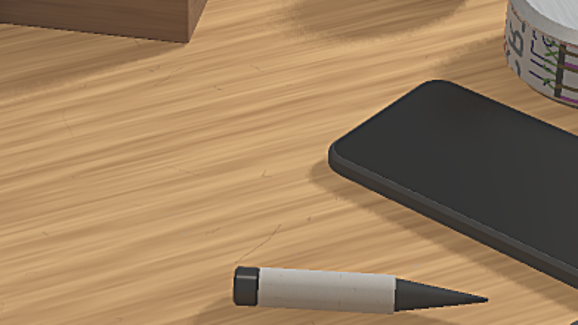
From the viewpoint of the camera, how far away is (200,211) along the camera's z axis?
705mm

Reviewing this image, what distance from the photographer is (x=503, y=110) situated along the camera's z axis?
751mm

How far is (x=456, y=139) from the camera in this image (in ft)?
2.405

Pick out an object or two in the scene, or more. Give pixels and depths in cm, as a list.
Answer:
- marker (339, 291): 65.1 cm

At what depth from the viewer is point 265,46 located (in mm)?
803

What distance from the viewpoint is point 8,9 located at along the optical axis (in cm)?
80.8
